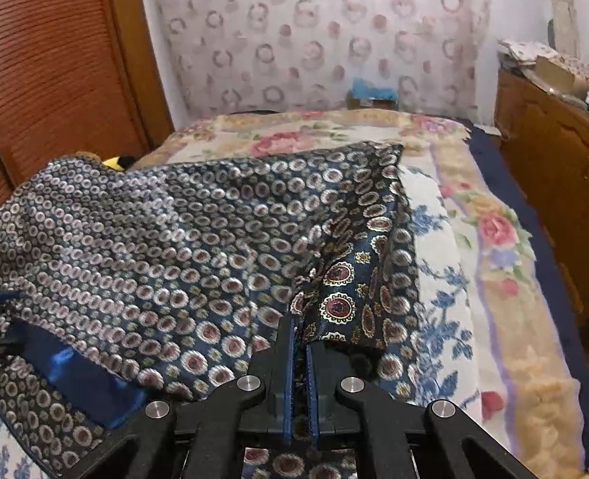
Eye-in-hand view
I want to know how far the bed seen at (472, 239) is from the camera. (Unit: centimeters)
The camera sees the bed seen at (472, 239) at a depth of 59.1 cm.
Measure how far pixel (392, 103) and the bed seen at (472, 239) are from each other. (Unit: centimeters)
The actual distance between pixel (392, 103) and the bed seen at (472, 239) is close to 131.1 cm.
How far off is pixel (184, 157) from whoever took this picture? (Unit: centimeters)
The depth of pixel (184, 157) is 110.2 cm.
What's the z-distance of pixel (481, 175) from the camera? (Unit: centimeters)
Pixel (481, 175) is at a depth of 80.3 cm.
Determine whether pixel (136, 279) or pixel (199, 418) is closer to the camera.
In the comparison between pixel (136, 279) and pixel (199, 418), the closer to the camera is pixel (199, 418).
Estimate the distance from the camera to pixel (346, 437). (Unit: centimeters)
The camera depth at pixel (346, 437) is 6.0 cm.
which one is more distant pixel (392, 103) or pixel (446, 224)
Ranking pixel (392, 103) and pixel (446, 224) by depth, the farther comes out as pixel (392, 103).
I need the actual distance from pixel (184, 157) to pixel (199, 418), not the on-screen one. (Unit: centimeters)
A string stretched from pixel (184, 157) to pixel (199, 418) would measure 118.0 cm.
